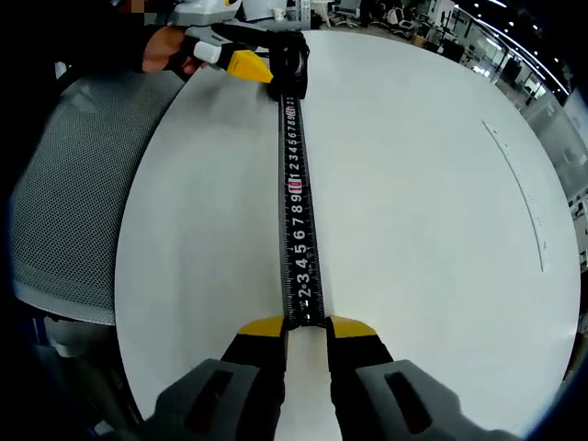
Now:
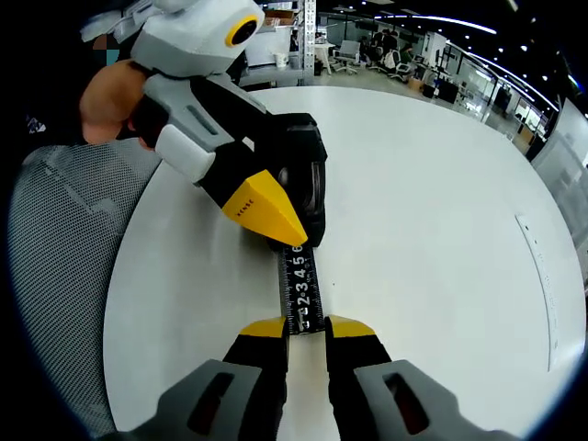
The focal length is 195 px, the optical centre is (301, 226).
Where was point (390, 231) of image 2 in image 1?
[356, 97]
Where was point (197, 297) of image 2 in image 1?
[224, 130]
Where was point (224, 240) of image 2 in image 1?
[244, 103]
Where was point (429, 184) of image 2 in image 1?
[393, 82]
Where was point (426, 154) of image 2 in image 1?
[396, 70]
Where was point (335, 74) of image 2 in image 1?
[335, 27]
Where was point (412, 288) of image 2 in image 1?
[374, 122]
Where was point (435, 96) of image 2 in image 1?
[439, 53]
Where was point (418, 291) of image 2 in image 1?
[378, 124]
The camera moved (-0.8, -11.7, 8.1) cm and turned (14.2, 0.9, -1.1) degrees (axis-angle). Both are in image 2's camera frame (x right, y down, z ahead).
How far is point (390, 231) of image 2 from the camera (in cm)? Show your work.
Match in image 1: (356, 97)
Lens distortion: too large to triangulate
Estimated depth ≈ 16.4 cm
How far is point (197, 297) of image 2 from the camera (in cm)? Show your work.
Match in image 1: (224, 130)
Lens distortion: too large to triangulate
Estimated depth ≈ 13.2 cm
